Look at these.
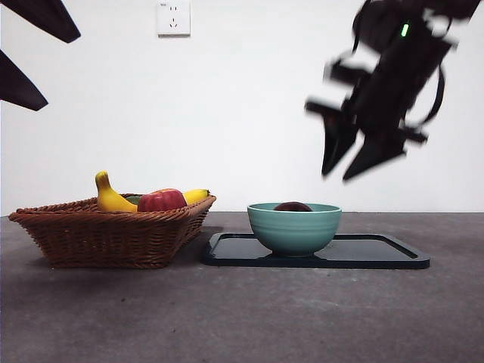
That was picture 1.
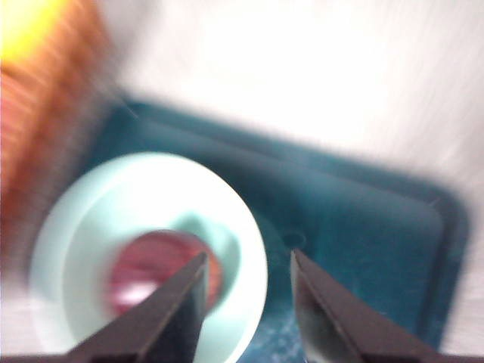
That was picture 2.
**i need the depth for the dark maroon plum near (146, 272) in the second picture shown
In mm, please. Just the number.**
195

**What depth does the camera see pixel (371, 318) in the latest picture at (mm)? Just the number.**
77

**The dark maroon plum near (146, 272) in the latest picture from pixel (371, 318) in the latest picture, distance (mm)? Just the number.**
147

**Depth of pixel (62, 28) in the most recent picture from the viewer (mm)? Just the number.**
235

